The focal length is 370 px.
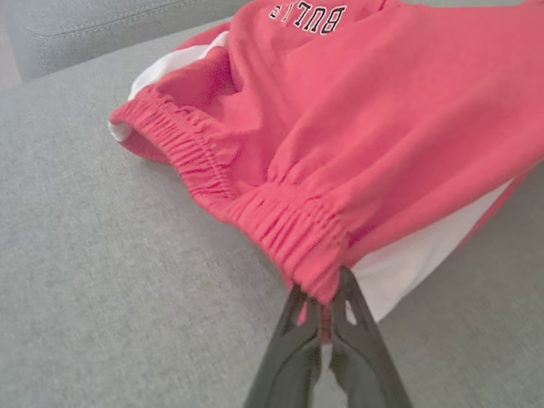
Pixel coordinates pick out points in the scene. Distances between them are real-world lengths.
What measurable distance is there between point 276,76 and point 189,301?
0.13m

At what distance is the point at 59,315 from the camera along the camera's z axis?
176 millimetres

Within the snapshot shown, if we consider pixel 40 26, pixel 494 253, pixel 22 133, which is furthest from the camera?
pixel 40 26

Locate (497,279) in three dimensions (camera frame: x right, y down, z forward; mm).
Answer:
(106, 35, 158)

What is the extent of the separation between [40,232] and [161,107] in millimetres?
98

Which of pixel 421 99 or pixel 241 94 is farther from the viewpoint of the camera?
pixel 241 94

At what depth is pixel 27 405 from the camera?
0.15 metres

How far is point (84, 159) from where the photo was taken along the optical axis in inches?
9.51

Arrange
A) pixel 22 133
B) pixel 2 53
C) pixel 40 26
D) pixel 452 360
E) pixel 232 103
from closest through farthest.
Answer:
pixel 452 360, pixel 232 103, pixel 22 133, pixel 40 26, pixel 2 53

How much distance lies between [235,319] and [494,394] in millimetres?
115

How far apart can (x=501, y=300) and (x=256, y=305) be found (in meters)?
0.11

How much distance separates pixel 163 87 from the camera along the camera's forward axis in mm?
191

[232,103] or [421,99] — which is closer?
[421,99]

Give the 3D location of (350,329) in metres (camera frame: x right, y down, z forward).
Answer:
(0.017, 0.027, 0.076)

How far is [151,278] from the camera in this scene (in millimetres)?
180

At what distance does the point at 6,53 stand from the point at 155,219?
124.8cm

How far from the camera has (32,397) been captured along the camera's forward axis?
0.508ft

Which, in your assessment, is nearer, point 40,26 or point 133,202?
point 133,202

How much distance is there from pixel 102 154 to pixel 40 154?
4.4 centimetres

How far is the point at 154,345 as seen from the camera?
0.527 ft

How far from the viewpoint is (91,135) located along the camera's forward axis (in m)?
0.26

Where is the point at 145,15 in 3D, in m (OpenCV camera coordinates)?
(-0.145, -0.219, 0.472)

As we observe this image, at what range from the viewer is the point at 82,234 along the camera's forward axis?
20.4cm
